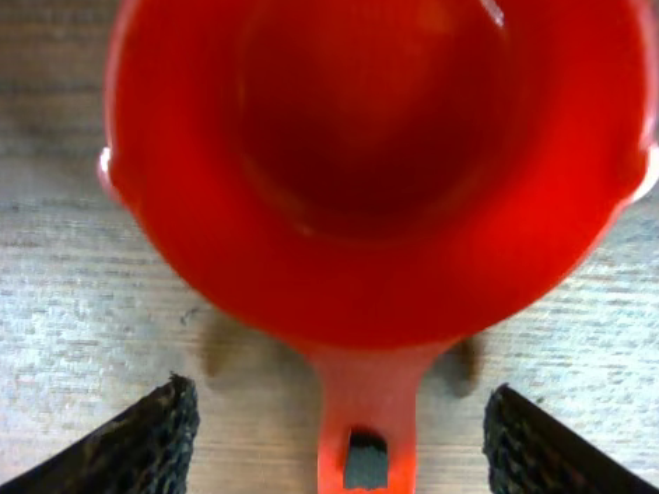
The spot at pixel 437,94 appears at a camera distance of 2.9 inches.
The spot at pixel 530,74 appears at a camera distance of 2.6 inches.
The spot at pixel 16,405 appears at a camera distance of 4.4 inches.
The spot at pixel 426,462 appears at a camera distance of 4.5 inches.
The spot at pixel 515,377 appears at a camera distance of 4.0 inches.
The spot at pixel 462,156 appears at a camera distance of 3.0 inches.
